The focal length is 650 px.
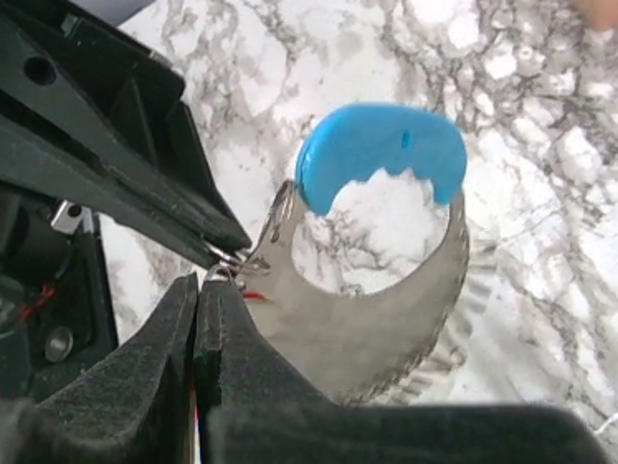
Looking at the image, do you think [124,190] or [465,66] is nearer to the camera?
[124,190]

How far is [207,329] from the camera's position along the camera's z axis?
10.7 cm

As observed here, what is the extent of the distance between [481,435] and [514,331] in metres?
0.393

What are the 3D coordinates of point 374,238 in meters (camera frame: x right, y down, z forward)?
(0.045, 0.004, 0.468)

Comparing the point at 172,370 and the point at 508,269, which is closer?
the point at 172,370

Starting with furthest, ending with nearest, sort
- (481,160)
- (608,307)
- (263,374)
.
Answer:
(481,160) → (608,307) → (263,374)

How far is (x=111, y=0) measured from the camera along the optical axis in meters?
0.704

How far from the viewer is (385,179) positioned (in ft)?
1.580

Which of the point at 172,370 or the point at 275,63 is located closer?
the point at 172,370

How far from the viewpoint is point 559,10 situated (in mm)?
474

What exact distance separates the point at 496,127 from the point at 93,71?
319mm

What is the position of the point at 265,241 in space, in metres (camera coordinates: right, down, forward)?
(-0.014, 0.003, 0.199)

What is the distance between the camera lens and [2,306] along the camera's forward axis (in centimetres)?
59.0

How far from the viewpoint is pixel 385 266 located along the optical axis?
457mm

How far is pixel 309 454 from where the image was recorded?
3.3cm

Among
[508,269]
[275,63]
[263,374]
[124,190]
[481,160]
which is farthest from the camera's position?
[275,63]

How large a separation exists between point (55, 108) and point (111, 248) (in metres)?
0.399

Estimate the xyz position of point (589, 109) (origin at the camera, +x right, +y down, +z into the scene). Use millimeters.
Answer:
(180, -80, 440)

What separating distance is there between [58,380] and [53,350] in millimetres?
27

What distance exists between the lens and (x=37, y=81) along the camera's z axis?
18.6cm

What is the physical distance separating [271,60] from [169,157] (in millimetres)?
372

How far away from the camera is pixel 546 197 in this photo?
1.410 ft

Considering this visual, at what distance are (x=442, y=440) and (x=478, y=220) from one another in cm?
42.1
